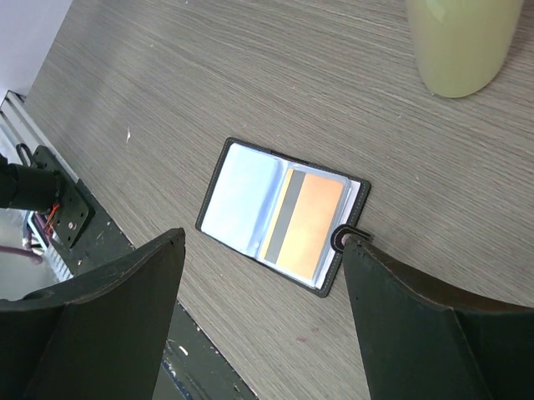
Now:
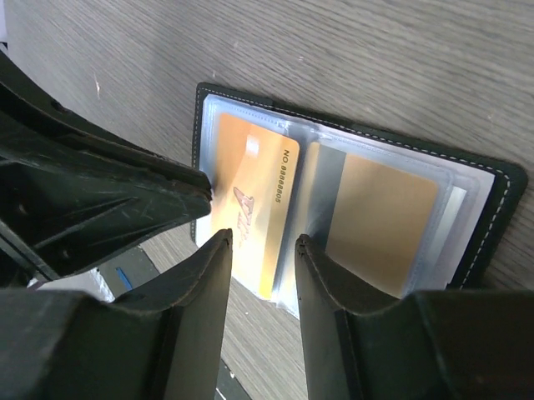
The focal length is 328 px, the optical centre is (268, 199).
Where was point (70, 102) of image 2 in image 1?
[91, 143]
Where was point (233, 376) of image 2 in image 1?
[199, 329]
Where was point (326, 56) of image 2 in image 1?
[289, 136]
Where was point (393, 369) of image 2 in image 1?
on the gripper
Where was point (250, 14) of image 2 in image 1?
[255, 114]
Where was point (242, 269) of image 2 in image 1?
[229, 237]
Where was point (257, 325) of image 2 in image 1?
[228, 281]
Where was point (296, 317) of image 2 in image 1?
[257, 267]
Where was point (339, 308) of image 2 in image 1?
on the gripper
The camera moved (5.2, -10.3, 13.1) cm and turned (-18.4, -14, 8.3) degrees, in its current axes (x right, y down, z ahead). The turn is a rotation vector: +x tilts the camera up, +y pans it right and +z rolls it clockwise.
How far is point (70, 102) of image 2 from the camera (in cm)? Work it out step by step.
Match in image 1: (91, 143)
Lens distortion: small
Without the rotation = (91, 143) rotated by (18.4, 14, -8.3) degrees = (159, 58)
Parallax in x = 159 - 70 = 89 px
Pixels from centre = 159 - 268 = -109 px
Depth = (focal length * move right - pixels from centre * move ahead) / parallax = (328 * 5.2 - (-109) * 13.1) / 89 = (1705.6 - (-1427.9)) / 89 = 3133.5 / 89 = 35.2 cm
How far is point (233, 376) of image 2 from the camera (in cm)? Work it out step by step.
Match in image 1: (199, 329)
Lens distortion: small
Without the rotation = (199, 329) rotated by (18.4, 14, -8.3) degrees = (293, 218)
Parallax in y = 218 - 376 = -158 px
Pixels from centre = 218 - 199 = 19 px
Depth = (focal length * move down - pixels from centre * move ahead) / parallax = (328 * (-10.3) - 19 * 13.1) / (-158) = (-3378.4 - 248.9) / (-158) = -3627.3 / (-158) = 23.0 cm
